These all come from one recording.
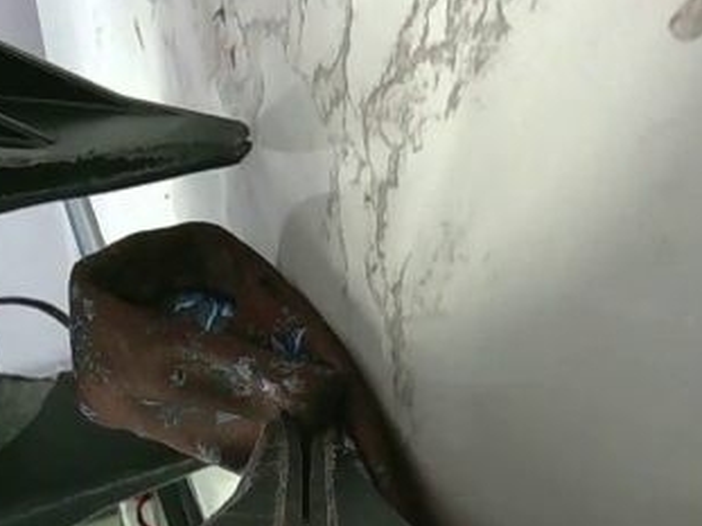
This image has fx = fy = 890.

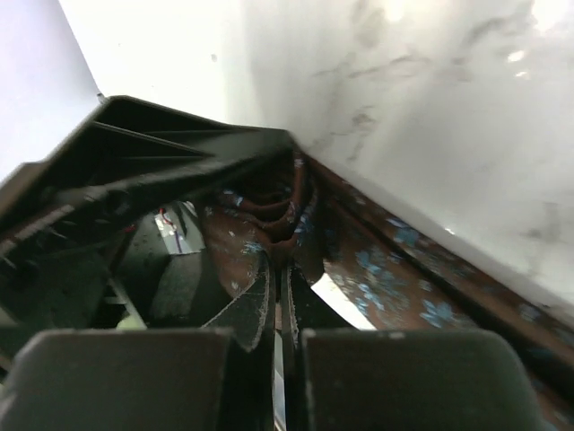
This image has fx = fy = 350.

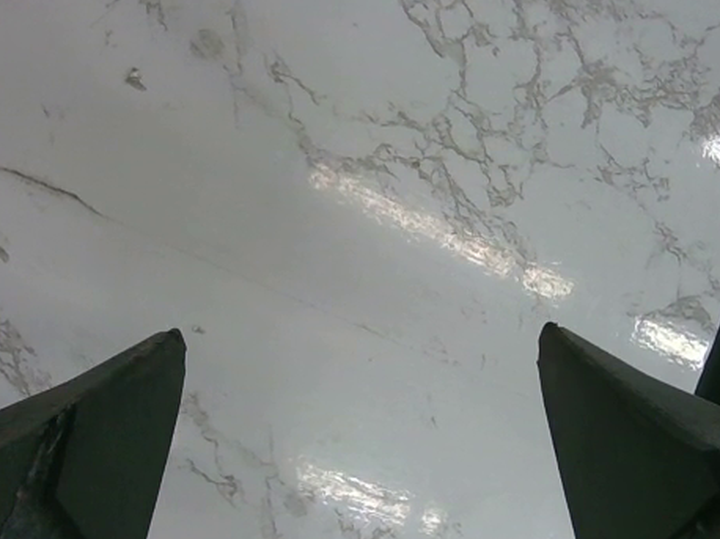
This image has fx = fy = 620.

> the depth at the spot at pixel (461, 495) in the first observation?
It's 4.8 inches away.
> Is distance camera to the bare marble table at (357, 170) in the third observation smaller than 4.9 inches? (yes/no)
No
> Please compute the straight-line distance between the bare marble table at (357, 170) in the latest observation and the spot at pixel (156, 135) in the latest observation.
Roughly 3.3 inches.
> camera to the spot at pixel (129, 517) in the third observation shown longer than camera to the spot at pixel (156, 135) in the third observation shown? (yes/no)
No
